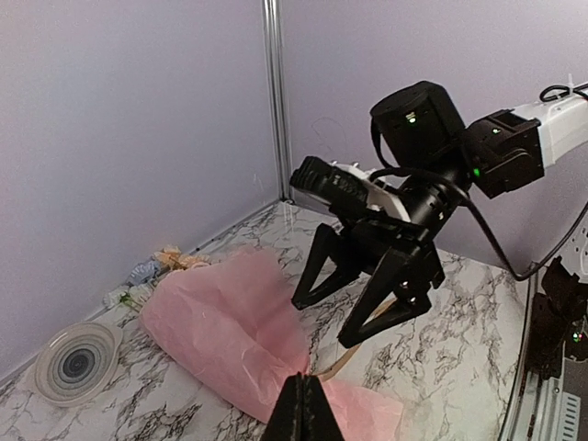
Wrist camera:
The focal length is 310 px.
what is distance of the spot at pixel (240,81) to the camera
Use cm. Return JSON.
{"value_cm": 72.0}
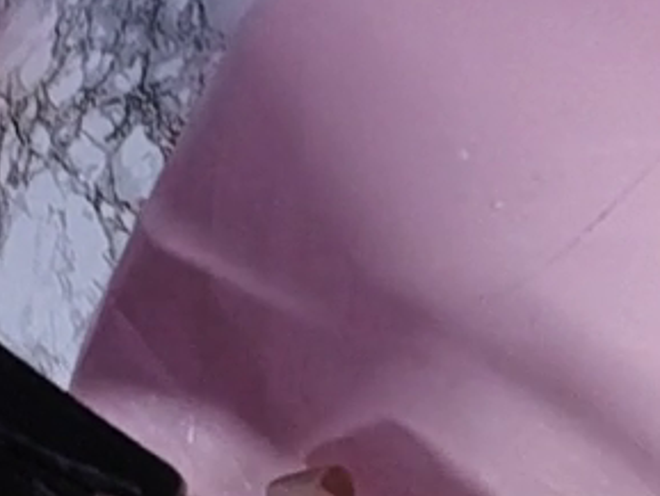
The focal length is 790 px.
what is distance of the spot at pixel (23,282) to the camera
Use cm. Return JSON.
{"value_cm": 28.6}
